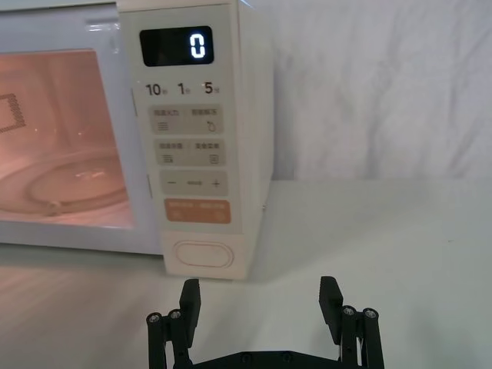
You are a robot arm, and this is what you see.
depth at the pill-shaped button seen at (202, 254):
11.0 inches
